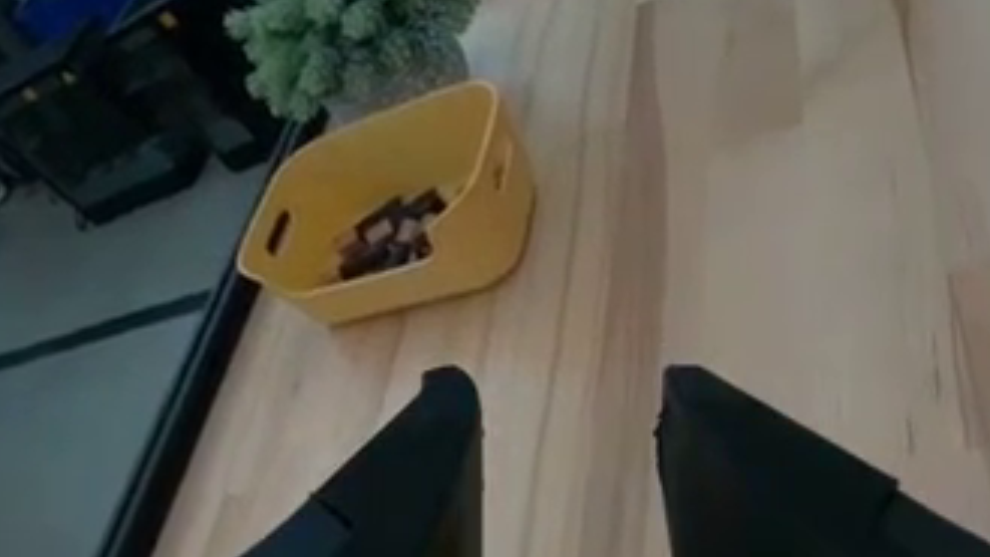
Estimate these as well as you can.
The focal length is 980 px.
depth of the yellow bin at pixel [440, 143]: 53.1 centimeters
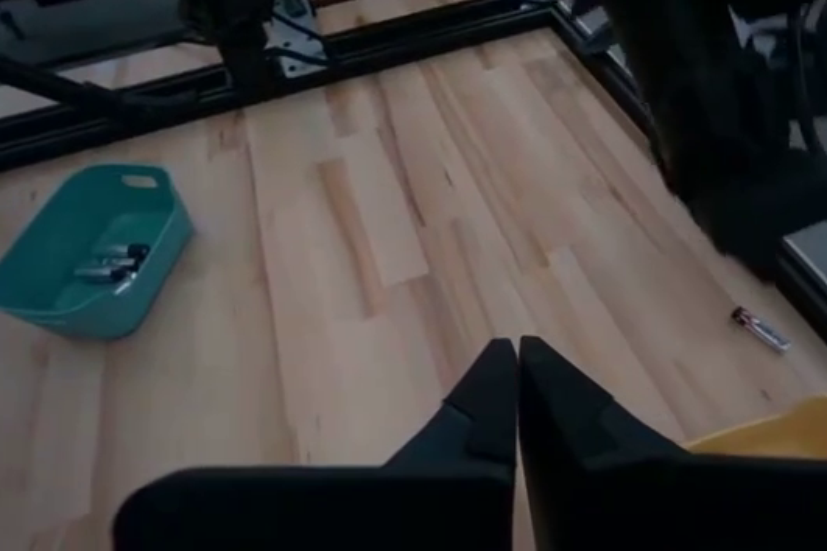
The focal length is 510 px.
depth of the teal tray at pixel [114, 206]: 47.6 centimeters
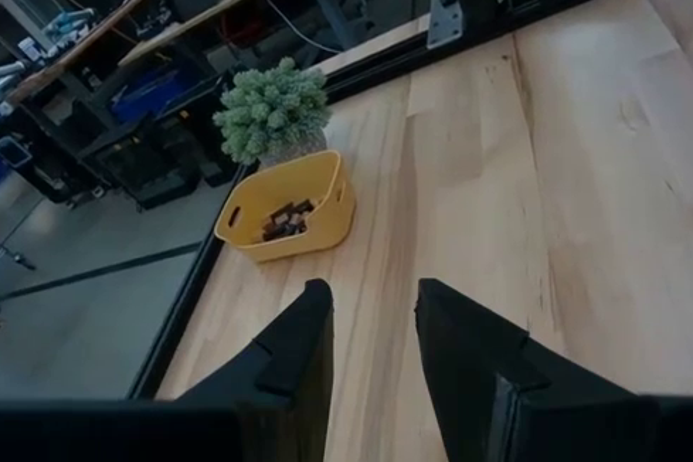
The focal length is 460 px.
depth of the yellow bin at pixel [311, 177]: 53.3 centimeters
